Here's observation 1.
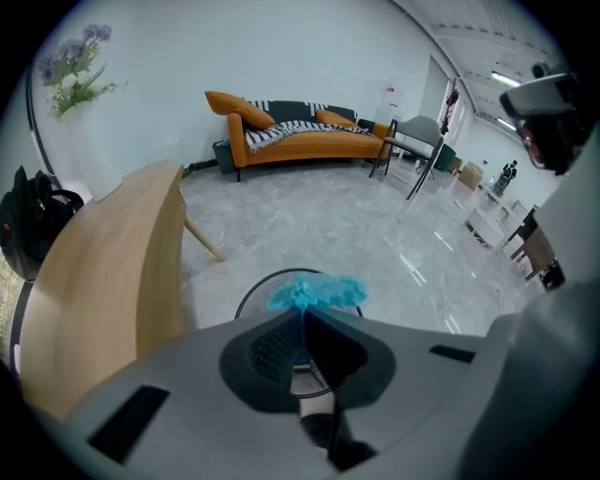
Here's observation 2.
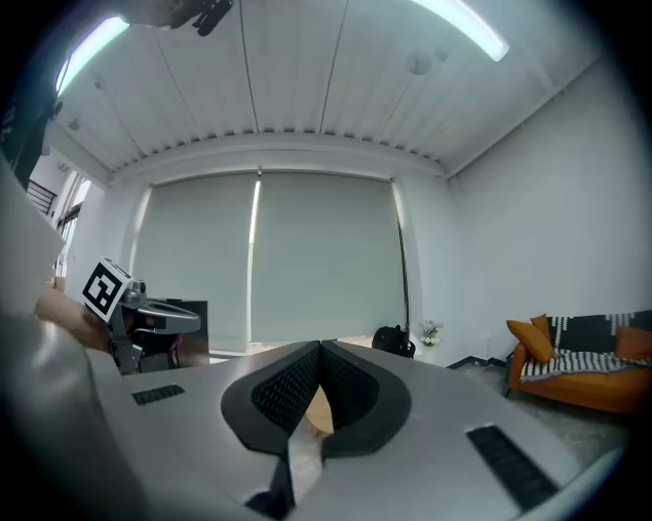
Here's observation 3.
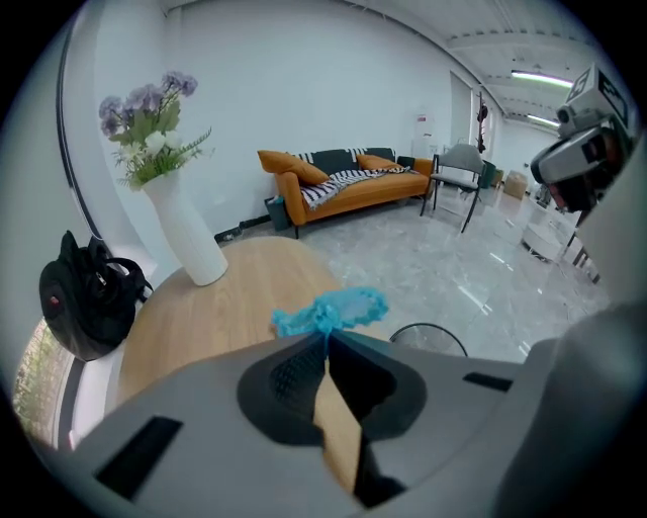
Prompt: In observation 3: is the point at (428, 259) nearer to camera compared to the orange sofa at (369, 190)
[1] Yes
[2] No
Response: 1

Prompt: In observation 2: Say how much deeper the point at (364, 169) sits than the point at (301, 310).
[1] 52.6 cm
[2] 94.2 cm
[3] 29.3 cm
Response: 3

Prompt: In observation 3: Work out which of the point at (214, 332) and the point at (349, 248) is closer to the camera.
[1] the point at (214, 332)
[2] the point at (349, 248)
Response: 1

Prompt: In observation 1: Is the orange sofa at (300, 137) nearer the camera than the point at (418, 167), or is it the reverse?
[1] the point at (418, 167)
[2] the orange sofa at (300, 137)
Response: 2

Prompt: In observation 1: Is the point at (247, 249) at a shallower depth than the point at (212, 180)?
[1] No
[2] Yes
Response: 2

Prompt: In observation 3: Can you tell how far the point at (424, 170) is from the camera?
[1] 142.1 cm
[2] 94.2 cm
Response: 1

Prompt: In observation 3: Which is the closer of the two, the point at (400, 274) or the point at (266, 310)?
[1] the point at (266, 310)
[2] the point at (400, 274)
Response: 1

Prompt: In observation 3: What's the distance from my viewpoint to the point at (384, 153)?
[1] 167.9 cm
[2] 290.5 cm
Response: 1

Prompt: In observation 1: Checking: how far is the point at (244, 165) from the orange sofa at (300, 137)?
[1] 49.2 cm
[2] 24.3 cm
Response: 1

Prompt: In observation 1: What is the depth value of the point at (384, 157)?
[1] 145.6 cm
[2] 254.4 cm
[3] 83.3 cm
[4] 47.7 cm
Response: 1

